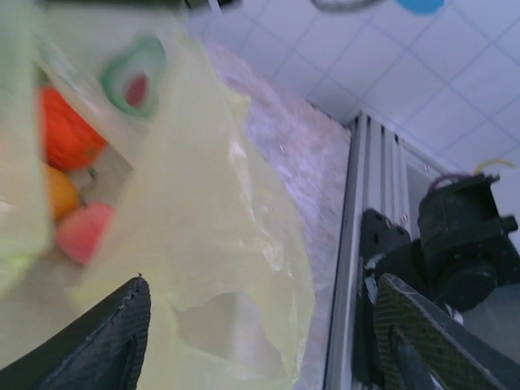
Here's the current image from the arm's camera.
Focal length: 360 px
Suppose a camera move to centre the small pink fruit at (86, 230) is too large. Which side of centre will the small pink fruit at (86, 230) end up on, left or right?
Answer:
right
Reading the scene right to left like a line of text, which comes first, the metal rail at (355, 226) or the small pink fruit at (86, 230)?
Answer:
the metal rail
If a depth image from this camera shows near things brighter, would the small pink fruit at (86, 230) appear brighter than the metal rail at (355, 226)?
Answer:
yes
